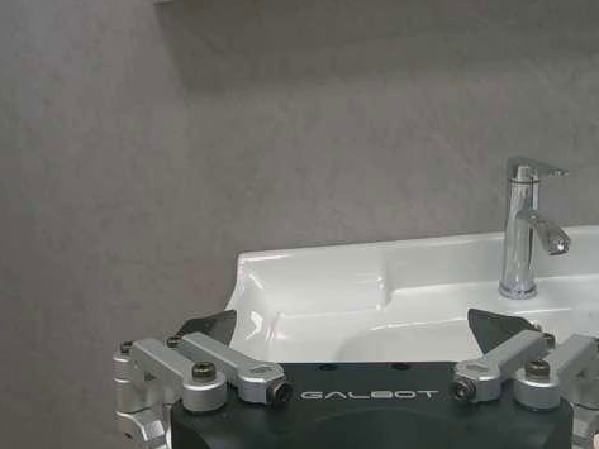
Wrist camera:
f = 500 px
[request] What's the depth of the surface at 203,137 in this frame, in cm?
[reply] 71.4 cm
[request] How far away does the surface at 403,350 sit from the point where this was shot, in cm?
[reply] 63.7 cm
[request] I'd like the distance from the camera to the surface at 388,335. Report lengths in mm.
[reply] 641 mm
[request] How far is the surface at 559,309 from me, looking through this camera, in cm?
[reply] 63.9 cm
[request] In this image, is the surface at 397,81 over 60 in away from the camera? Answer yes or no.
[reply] no
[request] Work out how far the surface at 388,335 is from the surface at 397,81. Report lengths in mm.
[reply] 342 mm
